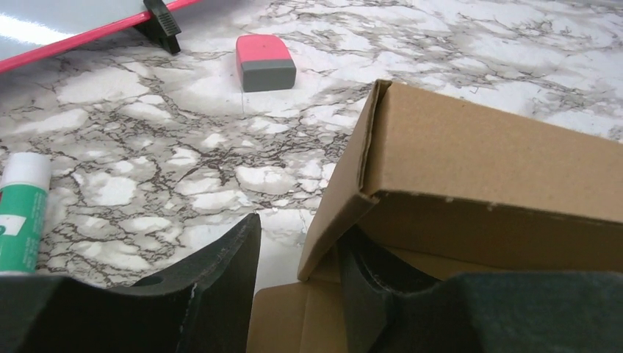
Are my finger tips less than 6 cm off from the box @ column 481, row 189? no
